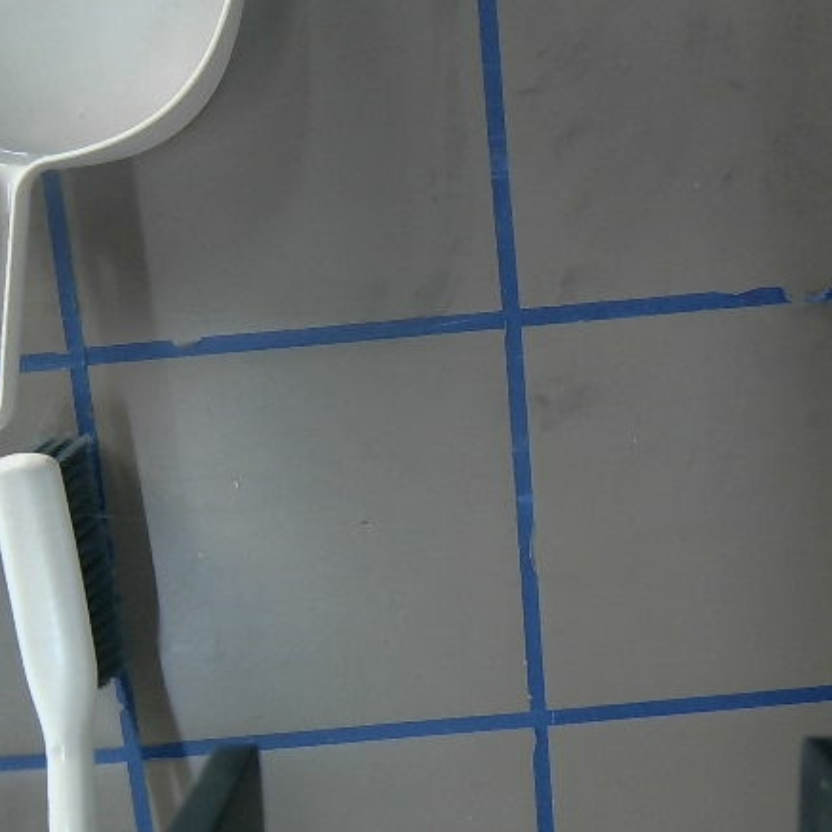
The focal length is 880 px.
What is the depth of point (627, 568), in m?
0.516
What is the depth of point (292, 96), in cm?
47.2
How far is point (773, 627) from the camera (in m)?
0.523
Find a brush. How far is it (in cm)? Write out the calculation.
Position in the image: (52, 537)
Edge pixels: (38, 451), (95, 798)
Size in pixels = √((95 - 38)² + (798 - 451)²) = 352 px
Actual size ≈ 19.1 cm
Depth = focal length · actual size / size in pixels = 880 · 19.1 / 352 = 47.8 cm
